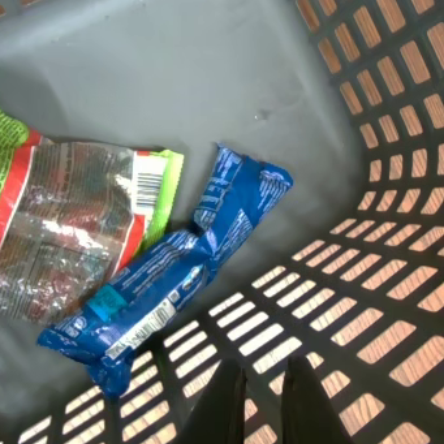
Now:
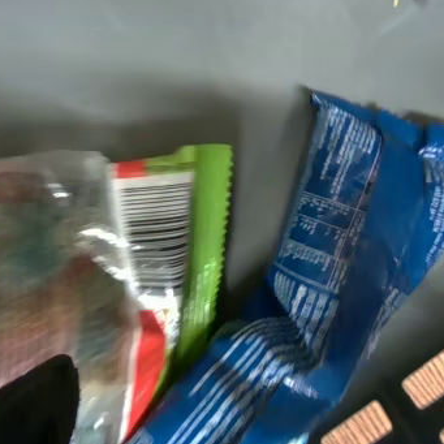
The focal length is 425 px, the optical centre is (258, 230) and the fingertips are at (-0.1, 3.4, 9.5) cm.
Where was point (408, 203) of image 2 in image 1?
[250, 182]
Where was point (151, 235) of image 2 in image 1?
[146, 180]
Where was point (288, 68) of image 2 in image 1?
[210, 135]
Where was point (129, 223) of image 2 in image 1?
[138, 173]
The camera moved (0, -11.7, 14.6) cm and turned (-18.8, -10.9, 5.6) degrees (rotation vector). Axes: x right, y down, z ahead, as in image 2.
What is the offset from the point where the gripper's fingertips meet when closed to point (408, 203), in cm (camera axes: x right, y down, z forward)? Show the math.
Same point in image 1: (250, 182)
Lens distortion: small
Corrected for the turn = (250, 182) rotated by (18.8, 10.9, -5.6) degrees = (323, 24)
Parallax in y = 24 − 203 = -179 px
Pixels from centre = 24 − 230 = -206 px
Depth = (focal length × move down − pixels from centre × move ahead) ÷ parallax = (425 × (-11.7) − (-206) × 14.6) ÷ (-179) = (-4972.5 − (-3007.6)) ÷ (-179) = -1964.9 ÷ (-179) = 11.0 cm
Right of the camera = (x − centre x) × depth ÷ focal length = (408 − 258) × 11.0 ÷ 425 = 3.9 cm
Down from the camera = (y − centre y) × depth ÷ focal length = (203 − 230) × 11.0 ÷ 425 = -0.7 cm
Offset = (right, down, depth) − fingertips = (3.9, -0.7, 11.0) − (-0.1, 3.4, 9.5) = (4.0, -4.1, 1.5) cm
If I closed now, would that point be between the fingertips? no
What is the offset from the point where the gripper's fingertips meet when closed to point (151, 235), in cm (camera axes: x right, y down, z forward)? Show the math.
Same point in image 1: (146, 180)
Lens distortion: small
Corrected for the turn = (146, 180) rotated by (18.8, 10.9, -5.6) degrees = (212, 40)
Parallax in y = 40 − 235 = -195 px
Pixels from centre = 40 − 230 = -190 px
Depth = (focal length × move down − pixels from centre × move ahead) ÷ parallax = (425 × (-11.7) − (-190) × 14.6) ÷ (-195) = (-4972.5 − (-2774)) ÷ (-195) = -2198.5 ÷ (-195) = 11.3 cm
Right of the camera = (x − centre x) × depth ÷ focal length = (151 − 258) × 11.3 ÷ 425 = -2.8 cm
Down from the camera = (y − centre y) × depth ÷ focal length = (235 − 230) × 11.3 ÷ 425 = 0.1 cm
Offset = (right, down, depth) − fingertips = (-2.8, 0.1, 11.3) − (-0.1, 3.4, 9.5) = (-2.7, -3.3, 1.8) cm
If I closed now, would that point be between the fingertips? no
